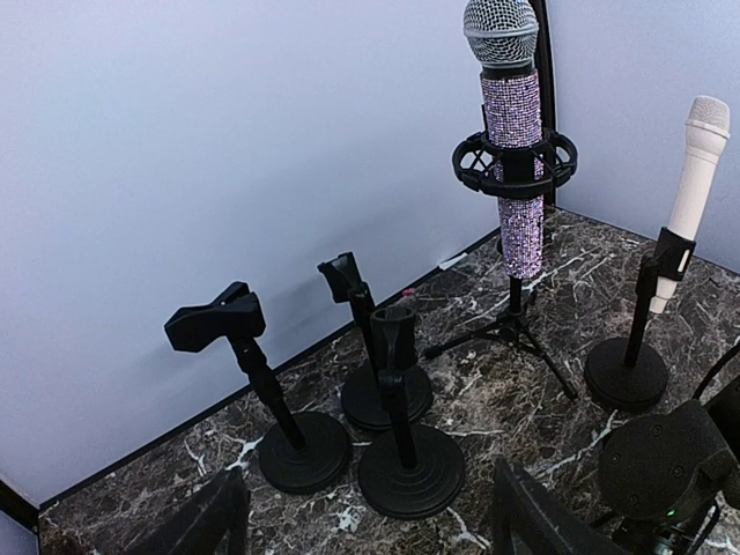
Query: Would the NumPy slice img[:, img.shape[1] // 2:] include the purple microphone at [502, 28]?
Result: Yes
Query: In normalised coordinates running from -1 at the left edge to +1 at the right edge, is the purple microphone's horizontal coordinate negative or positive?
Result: Positive
